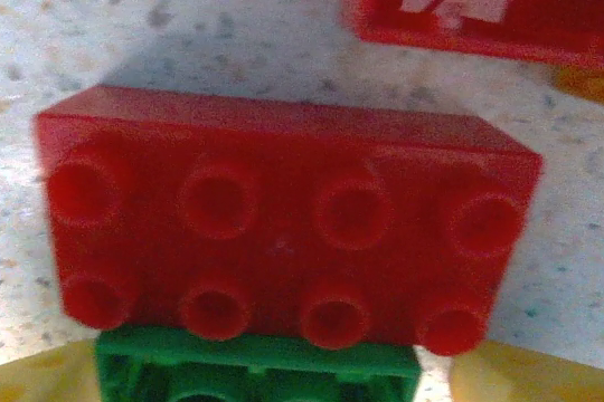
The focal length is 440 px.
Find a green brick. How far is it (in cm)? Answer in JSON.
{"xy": [188, 398], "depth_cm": 7.4}
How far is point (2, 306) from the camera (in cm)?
8.8
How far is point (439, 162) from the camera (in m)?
0.054
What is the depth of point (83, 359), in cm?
8.0
